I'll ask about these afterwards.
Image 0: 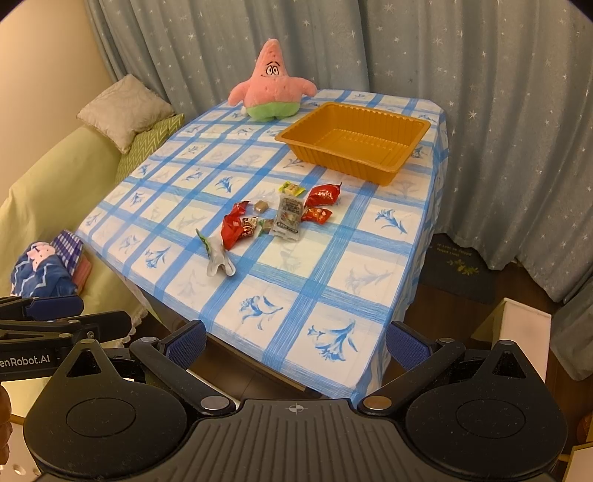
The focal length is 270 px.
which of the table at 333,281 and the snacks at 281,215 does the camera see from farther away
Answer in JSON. {"estimate": "snacks"}
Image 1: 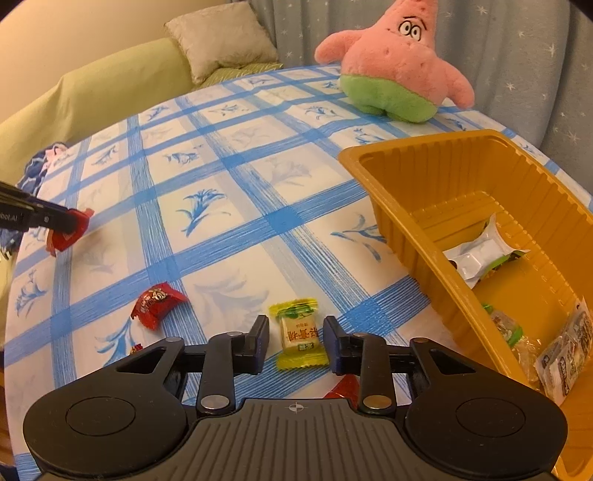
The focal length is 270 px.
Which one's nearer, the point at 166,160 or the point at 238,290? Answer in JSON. {"estimate": "point at 238,290"}
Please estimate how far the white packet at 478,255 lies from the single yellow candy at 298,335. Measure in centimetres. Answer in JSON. {"estimate_cm": 14.4}
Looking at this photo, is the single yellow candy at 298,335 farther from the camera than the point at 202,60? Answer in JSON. {"estimate": false}
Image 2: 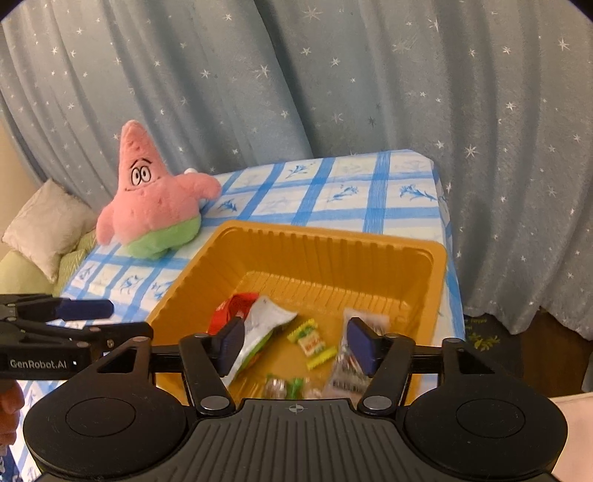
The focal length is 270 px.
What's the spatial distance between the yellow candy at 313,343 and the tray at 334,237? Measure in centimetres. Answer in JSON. {"estimate_cm": 10.5}
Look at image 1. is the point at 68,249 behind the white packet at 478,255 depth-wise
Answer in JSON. {"estimate": true}
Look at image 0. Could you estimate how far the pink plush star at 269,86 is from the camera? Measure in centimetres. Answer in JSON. {"estimate_cm": 65.5}
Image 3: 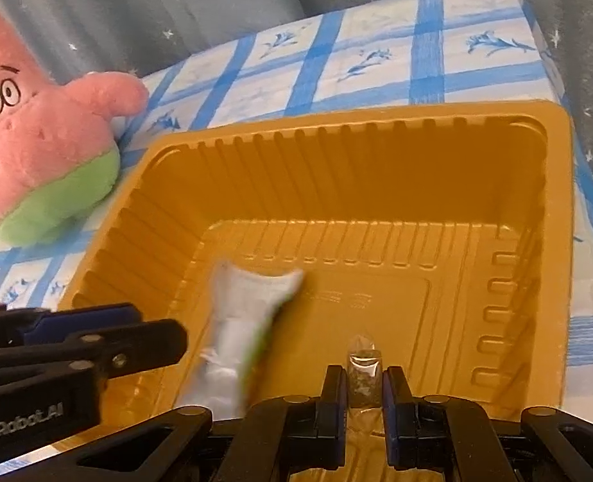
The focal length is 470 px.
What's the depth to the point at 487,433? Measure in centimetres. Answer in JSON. {"estimate_cm": 7.6}
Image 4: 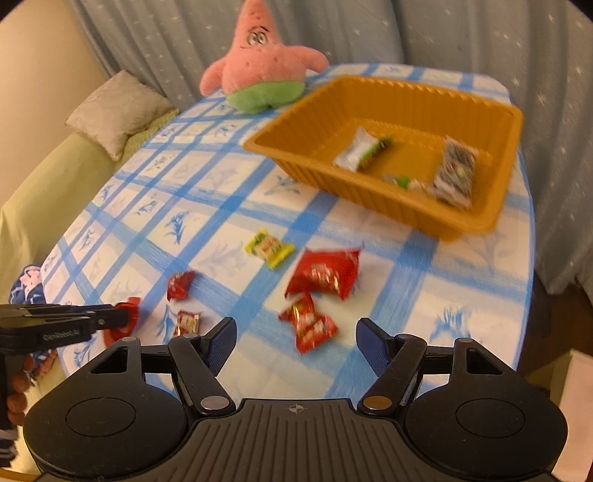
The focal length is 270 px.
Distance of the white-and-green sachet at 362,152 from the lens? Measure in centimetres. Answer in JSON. {"estimate_cm": 29.7}
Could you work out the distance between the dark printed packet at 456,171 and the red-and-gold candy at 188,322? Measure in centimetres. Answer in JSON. {"estimate_cm": 30.1}
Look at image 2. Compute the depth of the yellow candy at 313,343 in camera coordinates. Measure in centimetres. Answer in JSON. {"estimate_cm": 25.7}
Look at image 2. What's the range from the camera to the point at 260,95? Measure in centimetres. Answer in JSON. {"estimate_cm": 50.6}
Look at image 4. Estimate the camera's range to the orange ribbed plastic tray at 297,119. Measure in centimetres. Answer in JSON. {"estimate_cm": 33.1}
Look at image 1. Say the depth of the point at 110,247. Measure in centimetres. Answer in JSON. {"estimate_cm": 22.9}
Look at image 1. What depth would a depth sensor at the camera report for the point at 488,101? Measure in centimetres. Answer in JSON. {"estimate_cm": 45.0}
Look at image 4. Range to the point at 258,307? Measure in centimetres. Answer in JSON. {"estimate_cm": 24.5}
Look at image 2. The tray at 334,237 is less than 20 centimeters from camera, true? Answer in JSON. {"estimate": false}
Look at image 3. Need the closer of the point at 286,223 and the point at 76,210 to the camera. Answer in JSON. {"estimate": "point at 286,223"}
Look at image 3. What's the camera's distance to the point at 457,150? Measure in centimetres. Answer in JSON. {"estimate_cm": 23.0}
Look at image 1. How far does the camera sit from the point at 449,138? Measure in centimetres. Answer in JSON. {"estimate_cm": 21.1}
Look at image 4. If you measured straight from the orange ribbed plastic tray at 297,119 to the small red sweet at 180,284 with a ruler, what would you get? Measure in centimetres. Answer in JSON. {"estimate_cm": 24.8}
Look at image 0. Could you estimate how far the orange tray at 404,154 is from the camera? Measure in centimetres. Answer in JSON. {"estimate_cm": 43.8}
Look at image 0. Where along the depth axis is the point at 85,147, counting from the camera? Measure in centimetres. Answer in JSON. {"estimate_cm": 110.8}
